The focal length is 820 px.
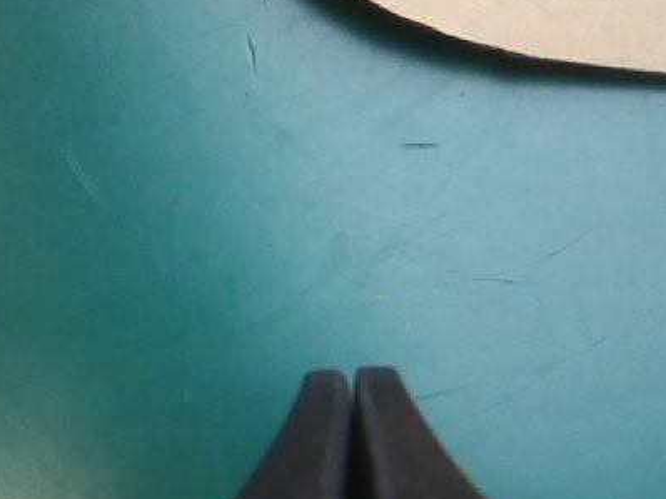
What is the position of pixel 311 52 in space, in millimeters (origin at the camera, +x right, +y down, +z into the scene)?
(-6, -53, 221)

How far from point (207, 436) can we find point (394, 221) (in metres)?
0.07

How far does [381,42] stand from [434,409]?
0.10m

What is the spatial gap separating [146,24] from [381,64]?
0.211ft

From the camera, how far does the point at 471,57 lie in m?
0.22

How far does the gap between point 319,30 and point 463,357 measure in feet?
0.31

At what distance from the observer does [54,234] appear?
211 mm

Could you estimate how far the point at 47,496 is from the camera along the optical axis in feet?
0.65

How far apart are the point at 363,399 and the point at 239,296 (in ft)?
0.35

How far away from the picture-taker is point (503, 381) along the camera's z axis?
0.20 m

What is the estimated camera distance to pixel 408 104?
21.8 centimetres

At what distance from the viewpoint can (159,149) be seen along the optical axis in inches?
8.47

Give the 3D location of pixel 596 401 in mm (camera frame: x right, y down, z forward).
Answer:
(65, 37, 204)

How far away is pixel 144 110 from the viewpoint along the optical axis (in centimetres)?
21.7

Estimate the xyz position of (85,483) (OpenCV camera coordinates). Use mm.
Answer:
(-58, 55, 200)

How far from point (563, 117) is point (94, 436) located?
0.14 m

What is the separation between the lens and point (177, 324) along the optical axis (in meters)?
0.21

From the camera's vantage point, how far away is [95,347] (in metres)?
0.20
